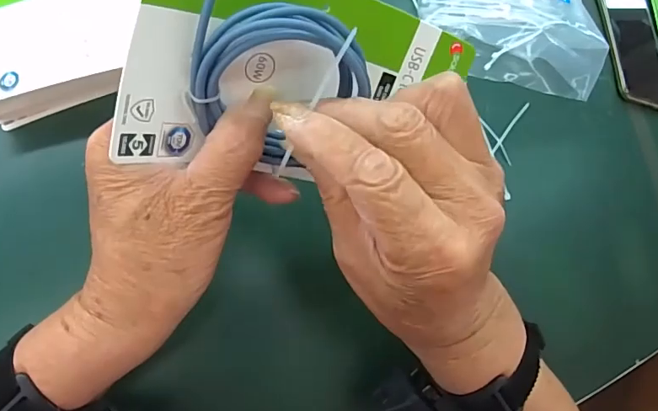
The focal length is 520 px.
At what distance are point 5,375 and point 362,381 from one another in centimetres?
22.0

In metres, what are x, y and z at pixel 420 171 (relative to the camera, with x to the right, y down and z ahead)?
(0.035, -0.014, 0.196)

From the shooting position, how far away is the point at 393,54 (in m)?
0.258

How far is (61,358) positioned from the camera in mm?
202

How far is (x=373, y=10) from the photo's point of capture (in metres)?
0.238

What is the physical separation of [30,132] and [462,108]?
282 millimetres

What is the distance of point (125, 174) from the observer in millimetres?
206

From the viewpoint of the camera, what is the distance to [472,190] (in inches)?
7.82

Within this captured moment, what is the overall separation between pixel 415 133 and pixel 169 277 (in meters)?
0.117

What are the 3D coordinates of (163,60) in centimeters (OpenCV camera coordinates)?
(-6.6, -6.2, 20.1)

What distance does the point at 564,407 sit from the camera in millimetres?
286

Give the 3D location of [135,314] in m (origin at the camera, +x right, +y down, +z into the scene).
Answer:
(-0.084, 0.046, 0.209)

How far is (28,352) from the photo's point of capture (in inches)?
8.12

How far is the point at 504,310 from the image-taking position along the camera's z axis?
0.871ft

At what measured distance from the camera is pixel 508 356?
0.266 m
